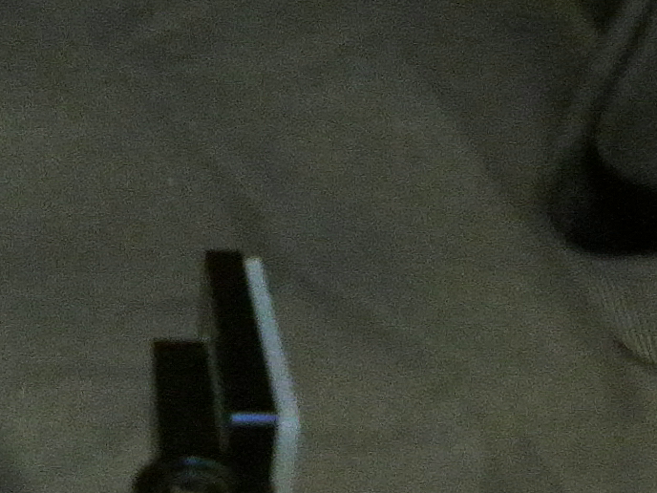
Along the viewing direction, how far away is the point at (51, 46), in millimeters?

Depth: 227 mm.

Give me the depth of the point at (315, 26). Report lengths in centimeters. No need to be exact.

Approximately 21 cm.

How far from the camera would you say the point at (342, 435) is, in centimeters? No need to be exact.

Looks like 27 cm.

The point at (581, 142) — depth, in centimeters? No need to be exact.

20 cm or so.

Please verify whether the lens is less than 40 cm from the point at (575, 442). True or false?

True

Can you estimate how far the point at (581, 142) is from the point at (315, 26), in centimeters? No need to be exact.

Looks like 5 cm.

